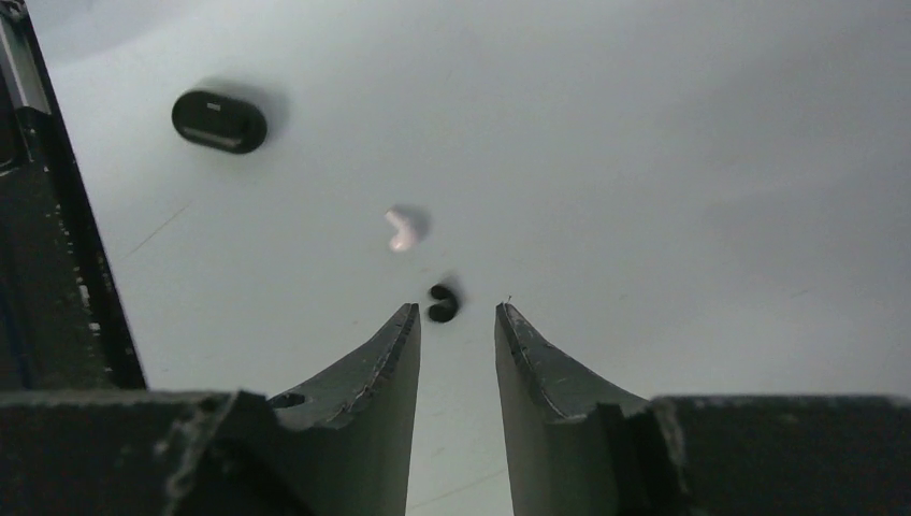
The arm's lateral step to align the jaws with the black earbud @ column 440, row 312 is 0.012 meters to the left.
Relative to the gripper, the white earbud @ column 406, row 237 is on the left.
